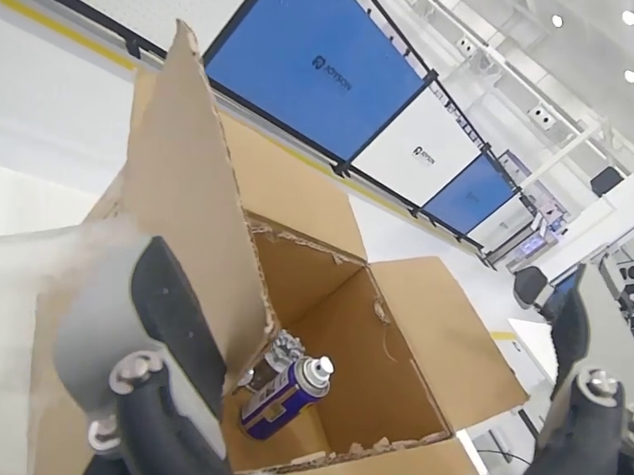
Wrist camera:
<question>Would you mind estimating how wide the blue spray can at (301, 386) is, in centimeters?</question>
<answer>I'd estimate 4 cm.</answer>
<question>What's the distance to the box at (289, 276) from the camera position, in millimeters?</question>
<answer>Close to 486 mm.</answer>
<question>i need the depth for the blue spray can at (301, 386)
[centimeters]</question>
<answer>Its depth is about 37 cm.</answer>
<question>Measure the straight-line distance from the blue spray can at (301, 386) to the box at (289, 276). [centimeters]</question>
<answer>Close to 15 cm.</answer>
